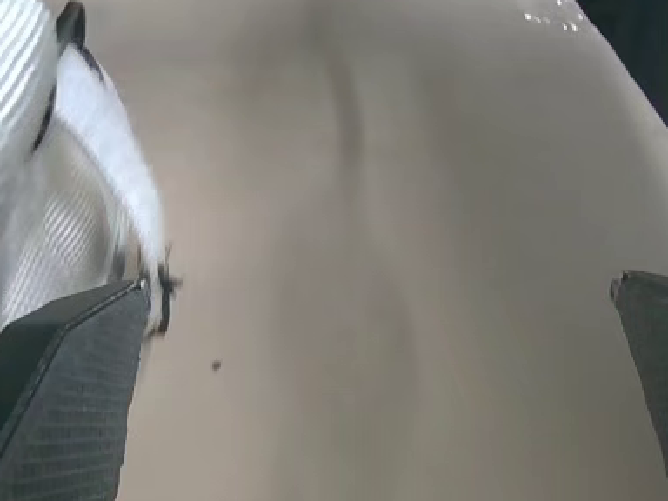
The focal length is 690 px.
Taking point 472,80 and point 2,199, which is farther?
point 472,80

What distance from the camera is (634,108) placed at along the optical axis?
205mm

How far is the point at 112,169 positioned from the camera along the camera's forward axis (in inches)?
4.89

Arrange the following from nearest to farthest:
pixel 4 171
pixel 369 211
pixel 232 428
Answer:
pixel 4 171
pixel 232 428
pixel 369 211

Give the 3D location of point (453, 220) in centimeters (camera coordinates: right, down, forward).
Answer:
(2.8, -0.7, 16.2)

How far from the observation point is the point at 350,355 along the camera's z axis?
0.13 m

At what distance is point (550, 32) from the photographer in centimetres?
23.3

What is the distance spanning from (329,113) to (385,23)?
0.06m

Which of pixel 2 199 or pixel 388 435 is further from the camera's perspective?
pixel 388 435

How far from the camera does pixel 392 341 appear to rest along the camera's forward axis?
136mm

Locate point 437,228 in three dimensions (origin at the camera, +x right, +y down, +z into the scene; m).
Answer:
(0.024, -0.005, 0.160)

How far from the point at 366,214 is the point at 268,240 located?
0.080 feet

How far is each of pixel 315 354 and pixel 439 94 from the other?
0.326 feet

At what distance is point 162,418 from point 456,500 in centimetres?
5.2

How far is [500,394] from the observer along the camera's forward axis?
129 mm

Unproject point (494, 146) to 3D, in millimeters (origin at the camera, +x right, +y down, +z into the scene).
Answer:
(43, -28, 184)

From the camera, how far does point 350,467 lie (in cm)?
11.6

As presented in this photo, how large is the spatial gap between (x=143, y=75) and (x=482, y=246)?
105mm

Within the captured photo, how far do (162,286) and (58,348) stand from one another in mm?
69

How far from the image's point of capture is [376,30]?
8.71 inches

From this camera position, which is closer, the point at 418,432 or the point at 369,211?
the point at 418,432

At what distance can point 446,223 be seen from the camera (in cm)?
16.1

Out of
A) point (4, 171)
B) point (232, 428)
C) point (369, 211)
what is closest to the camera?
point (4, 171)
